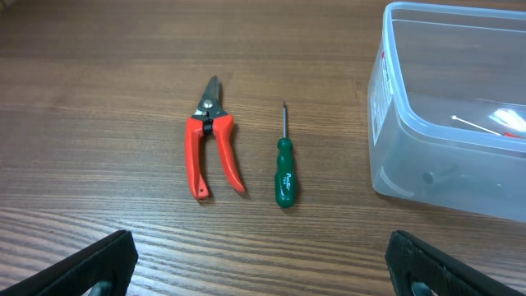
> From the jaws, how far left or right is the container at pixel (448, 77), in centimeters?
21.6 centimeters right
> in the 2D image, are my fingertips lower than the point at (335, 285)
no
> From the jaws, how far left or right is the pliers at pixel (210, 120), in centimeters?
5.6 centimeters left
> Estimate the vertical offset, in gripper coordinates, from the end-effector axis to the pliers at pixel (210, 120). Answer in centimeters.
2.7 centimeters down
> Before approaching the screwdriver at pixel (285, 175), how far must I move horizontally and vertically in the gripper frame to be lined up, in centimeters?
2.0 centimeters right, then 5.2 centimeters down
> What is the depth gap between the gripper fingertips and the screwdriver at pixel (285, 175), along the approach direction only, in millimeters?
130 millimeters
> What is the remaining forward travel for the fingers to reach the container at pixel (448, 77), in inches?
9.6 inches
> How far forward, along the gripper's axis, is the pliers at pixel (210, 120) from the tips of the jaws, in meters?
0.200 meters
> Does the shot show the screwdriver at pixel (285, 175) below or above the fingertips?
above
